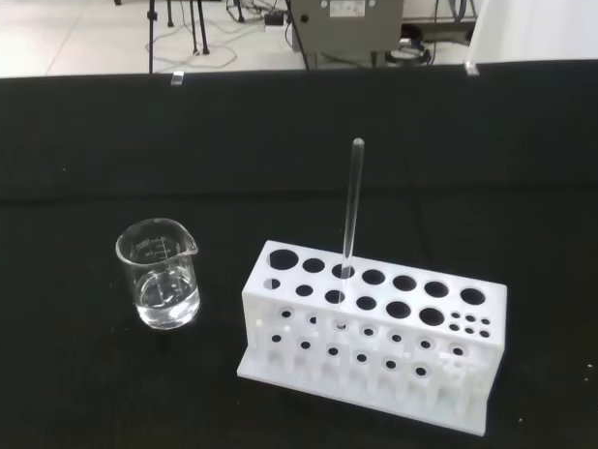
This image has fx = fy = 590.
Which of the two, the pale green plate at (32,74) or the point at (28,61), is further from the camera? not in this picture
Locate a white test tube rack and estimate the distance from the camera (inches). (370,336), 21 in
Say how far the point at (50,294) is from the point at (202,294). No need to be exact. 6 in
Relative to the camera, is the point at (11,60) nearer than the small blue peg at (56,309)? not in the image
